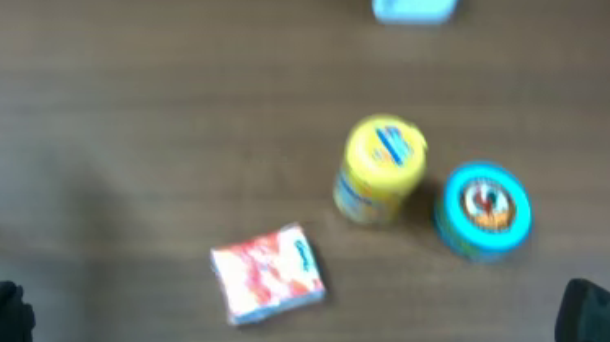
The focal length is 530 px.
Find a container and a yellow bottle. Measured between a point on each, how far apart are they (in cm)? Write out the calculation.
Container: at (483, 210), depth ≈ 42.8 cm
Yellow bottle: at (385, 163), depth ≈ 37.3 cm
Gap in the image plane ≈ 9.9 cm
Depth gap = 42.8 − 37.3 = 5.5 cm
Distance = √(gap in the image plane² + depth gap²) = √(9.9² + 5.5²) = 11.3 cm
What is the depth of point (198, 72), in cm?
51.3
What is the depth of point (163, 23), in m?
0.542
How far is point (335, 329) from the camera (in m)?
0.400
